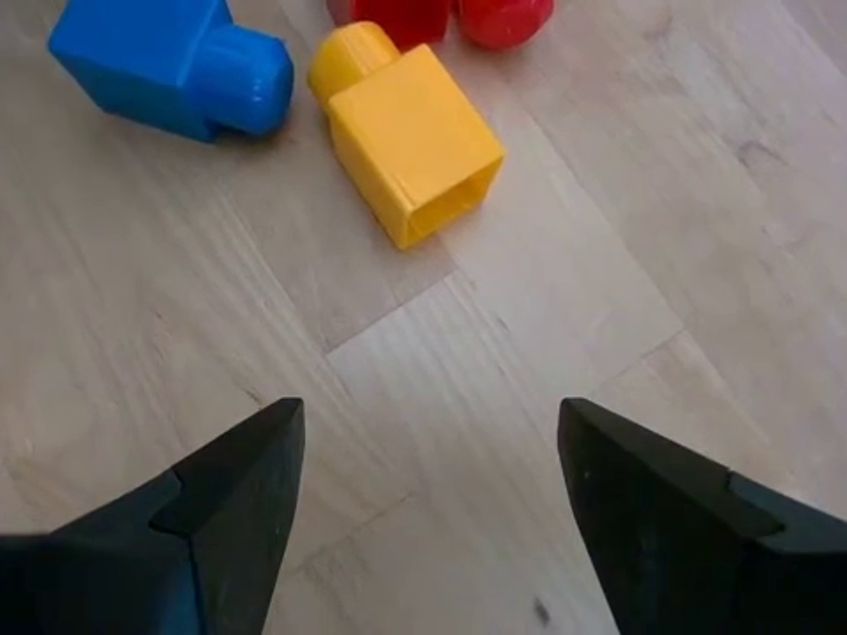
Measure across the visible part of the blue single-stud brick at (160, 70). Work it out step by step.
Physical size ≈ 6.1 cm
Edges: (69, 70), (292, 70)
Apparent size = 292 - 69 = 223 px
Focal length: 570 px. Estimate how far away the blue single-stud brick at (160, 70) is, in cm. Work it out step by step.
Distance = focal length × physical size / apparent size = 570 × 6.1 / 223 = 15.6 cm
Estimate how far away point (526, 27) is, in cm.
16.7
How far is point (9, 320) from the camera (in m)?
0.167
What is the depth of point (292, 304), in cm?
16.8
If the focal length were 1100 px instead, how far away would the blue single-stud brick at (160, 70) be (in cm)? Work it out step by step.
Distance = focal length × physical size / apparent size = 1100 × 6.1 / 223 = 30.1 cm
